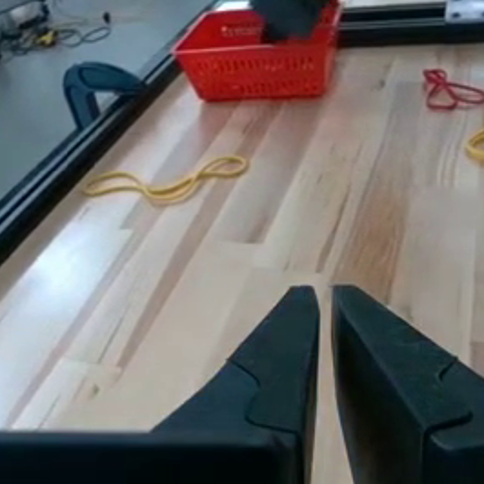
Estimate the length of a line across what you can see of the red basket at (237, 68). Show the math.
Real span ≈ 14.6 cm
Edge pixels: (177, 59), (333, 50)
Apparent span = √((333 - 177)² + (59 - 50)²) = 156 px
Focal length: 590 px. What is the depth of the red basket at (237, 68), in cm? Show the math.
Distance from the camera = focal length × real span / apparent span = 590 × 14.6 / 156 = 55.2 cm
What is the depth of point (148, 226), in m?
0.428
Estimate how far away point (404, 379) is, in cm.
7.0
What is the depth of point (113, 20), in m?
3.918
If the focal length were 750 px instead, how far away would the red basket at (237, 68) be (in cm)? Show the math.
Distance from the camera = focal length × real span / apparent span = 750 × 14.6 / 156 = 70.2 cm
